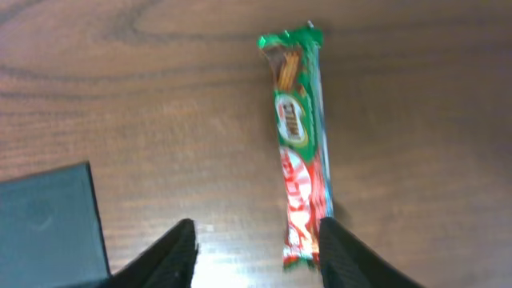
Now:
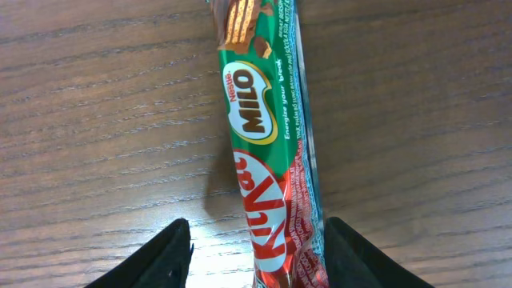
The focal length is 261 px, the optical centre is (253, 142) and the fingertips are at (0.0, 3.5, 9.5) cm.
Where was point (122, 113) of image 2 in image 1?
[202, 125]
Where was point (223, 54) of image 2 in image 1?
[276, 93]
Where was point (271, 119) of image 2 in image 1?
[304, 132]
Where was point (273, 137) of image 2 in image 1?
[305, 142]
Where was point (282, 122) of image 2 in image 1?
[311, 134]
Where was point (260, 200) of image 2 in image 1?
[295, 179]
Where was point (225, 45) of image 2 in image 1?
[279, 87]
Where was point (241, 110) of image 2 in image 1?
[286, 124]
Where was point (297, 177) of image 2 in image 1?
[317, 166]
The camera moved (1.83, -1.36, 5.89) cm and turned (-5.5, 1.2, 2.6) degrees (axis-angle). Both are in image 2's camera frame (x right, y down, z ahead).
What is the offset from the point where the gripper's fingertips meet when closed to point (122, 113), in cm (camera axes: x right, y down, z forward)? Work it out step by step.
Same point in image 1: (202, 125)
Lens distortion: small
Corrected for the turn = (202, 125) rotated by (5.5, -1.2, -2.6) degrees = (194, 102)
Shift in x = 194 - 122 = 72 px
Pixels from centre = 194 - 253 = -59 px
Depth = (focal length · move right - pixels from centre · move ahead) / shift = (261 · 1.83 - (-59) · 5.89) / 72 = (477.63 - (-347.51)) / 72 = 825.14 / 72 = 11.5 cm
Right of the camera = (x - centre x) · depth / focal length = (122 - 253) · 11.5 / 261 = -5.8 cm
Down from the camera = (y - centre y) · depth / focal length = (113 - 142) · 11.5 / 261 = -1.3 cm
Offset = (right, down, depth) - fingertips = (-5.8, -1.3, 11.5) - (0.0, 3.5, 9.5) = (-5.8, -4.8, 2.0) cm
Between the fingers? no
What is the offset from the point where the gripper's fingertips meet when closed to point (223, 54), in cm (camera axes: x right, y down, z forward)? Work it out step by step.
Same point in image 1: (276, 93)
Lens distortion: small
Corrected for the turn = (276, 93) rotated by (5.5, -1.2, -2.6) degrees = (268, 66)
Shift in x = 268 - 223 = 45 px
Pixels from centre = 268 - 253 = 15 px
Depth = (focal length · move right - pixels from centre · move ahead) / shift = (261 · 1.83 - 15 · 5.89) / 45 = (477.63 - 88.35) / 45 = 389.28 / 45 = 8.7 cm
Right of the camera = (x - centre x) · depth / focal length = (223 - 253) · 8.7 / 261 = -1.0 cm
Down from the camera = (y - centre y) · depth / focal length = (54 - 142) · 8.7 / 261 = -2.9 cm
Offset = (right, down, depth) - fingertips = (-1.0, -2.9, 8.7) - (0.0, 3.5, 9.5) = (-1.0, -6.4, -0.8) cm
Between the fingers? no
